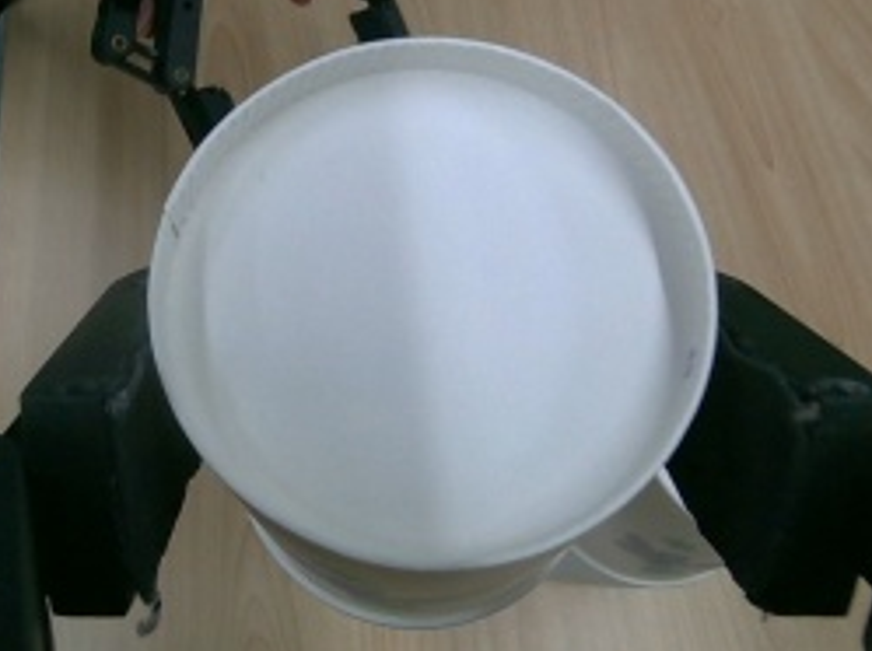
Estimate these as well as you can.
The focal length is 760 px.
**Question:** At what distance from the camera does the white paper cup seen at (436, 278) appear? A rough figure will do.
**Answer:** Approximately 0.08 m

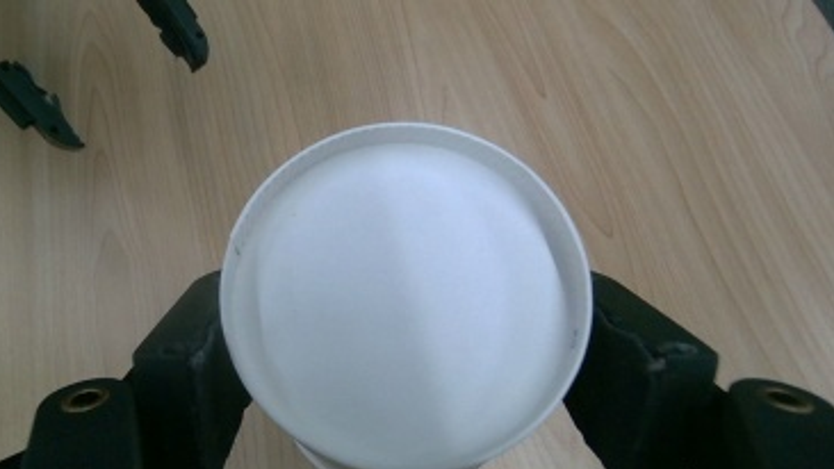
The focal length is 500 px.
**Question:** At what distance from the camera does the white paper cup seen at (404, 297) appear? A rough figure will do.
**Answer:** Approximately 0.08 m

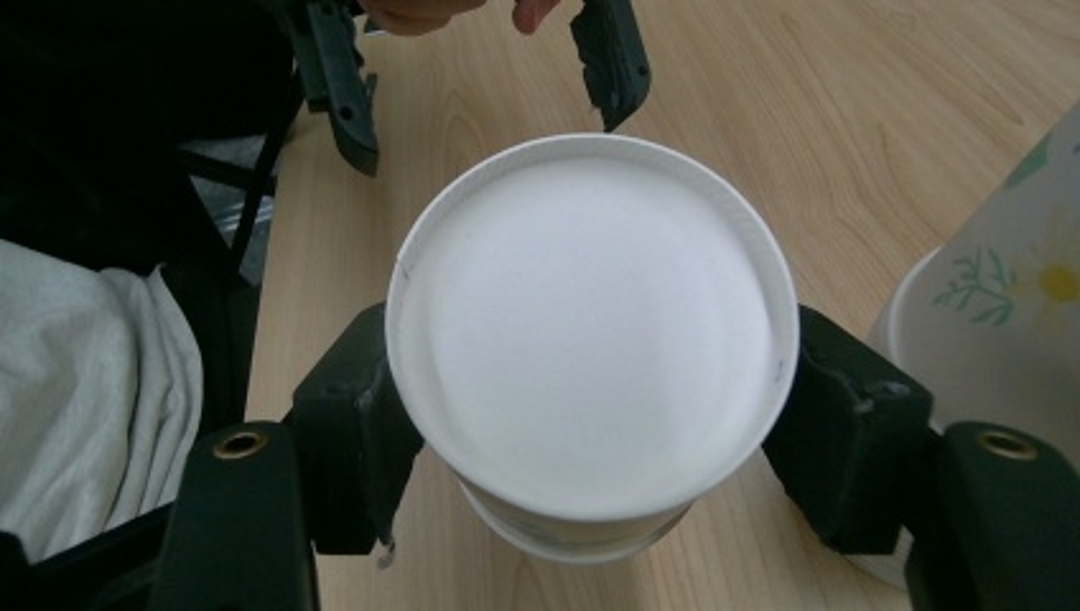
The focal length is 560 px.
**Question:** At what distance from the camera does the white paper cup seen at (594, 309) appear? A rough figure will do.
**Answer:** Approximately 0.08 m

